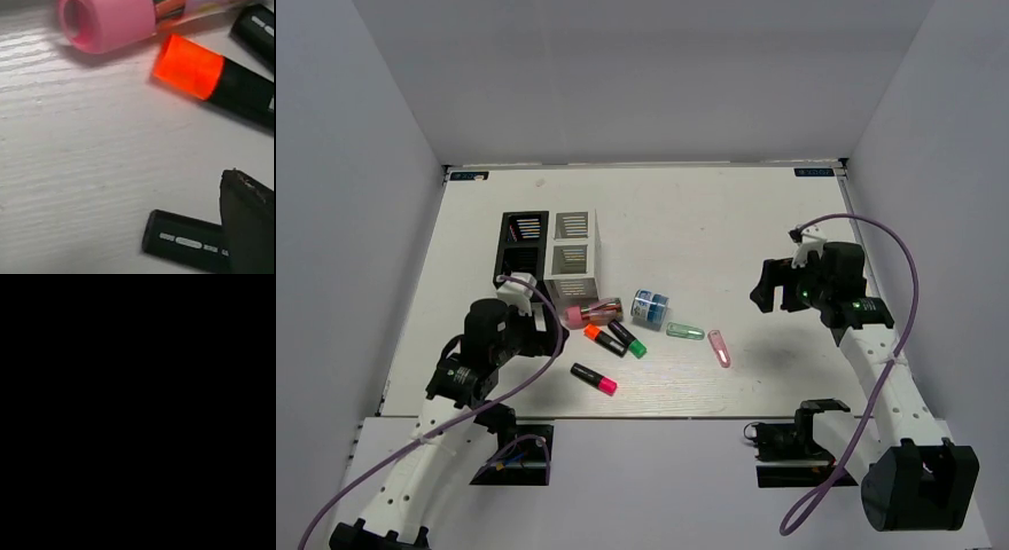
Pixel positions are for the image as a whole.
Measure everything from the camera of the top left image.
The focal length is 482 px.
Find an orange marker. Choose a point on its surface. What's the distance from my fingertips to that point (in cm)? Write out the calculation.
Where the fingertips would meet: at (83, 179), depth ≈ 14.9 cm
Orange marker: at (239, 87), depth ≈ 26.0 cm
Forward = object depth - fingertip depth = 26.0 - 14.9 = 11.1 cm
Right of the fingertips ≈ 8.0 cm
Down from the fingertips ≈ -3.7 cm
Straight-line distance = sqrt(forward^2 + right^2 + down^2) = sqrt(11.1^2 + 8.0^2 + (-3.7)^2) = 14.2 cm
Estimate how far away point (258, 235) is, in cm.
11.2
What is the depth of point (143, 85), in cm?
26.5
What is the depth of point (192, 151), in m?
0.269
